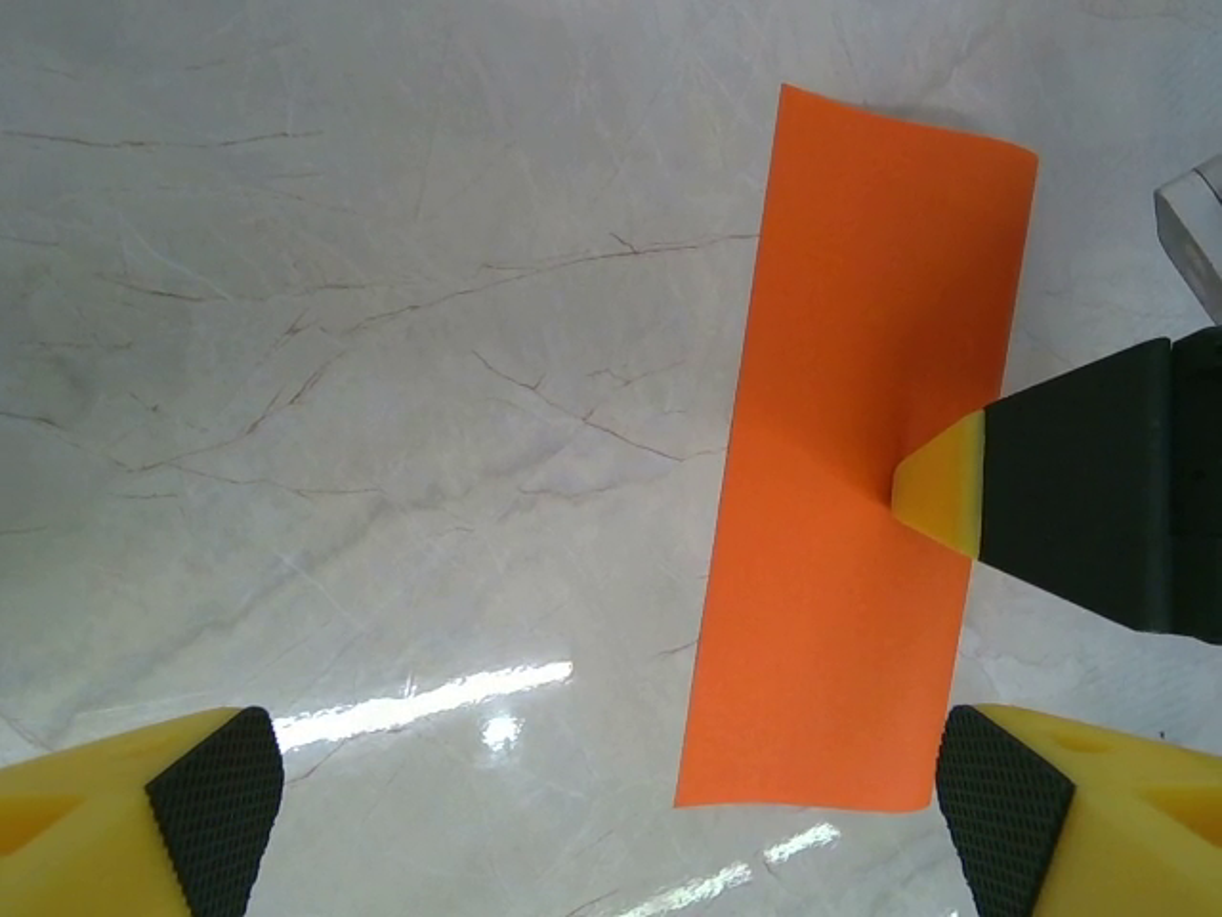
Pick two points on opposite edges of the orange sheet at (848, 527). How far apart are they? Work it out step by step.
Physical size ≈ 20.6 cm
Endpoints: (808, 803), (909, 124)
Size in the image = √((909 - 808)² + (803 - 124)²) = 686 px
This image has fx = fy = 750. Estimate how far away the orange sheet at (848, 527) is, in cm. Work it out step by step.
Distance from the camera = focal length · physical size / size in the image = 750 · 20.6 / 686 = 22.5 cm
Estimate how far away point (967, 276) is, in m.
0.24
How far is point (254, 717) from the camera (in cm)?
8.8
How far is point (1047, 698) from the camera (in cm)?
31.6
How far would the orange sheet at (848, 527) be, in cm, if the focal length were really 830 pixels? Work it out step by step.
Distance from the camera = focal length · physical size / size in the image = 830 · 20.6 / 686 = 24.9 cm
